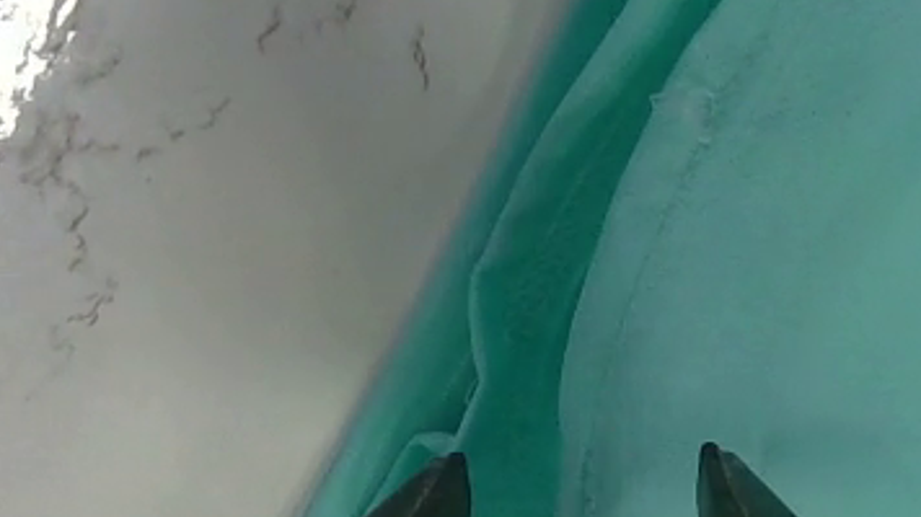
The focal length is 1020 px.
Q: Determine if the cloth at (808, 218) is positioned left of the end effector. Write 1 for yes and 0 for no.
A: 0
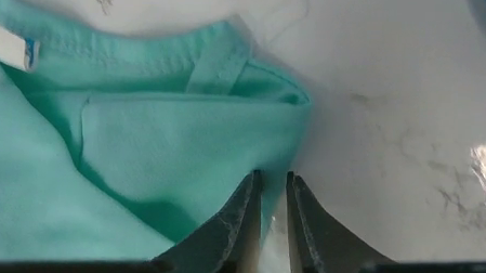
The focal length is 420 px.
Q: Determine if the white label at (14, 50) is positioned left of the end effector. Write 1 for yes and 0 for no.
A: 1
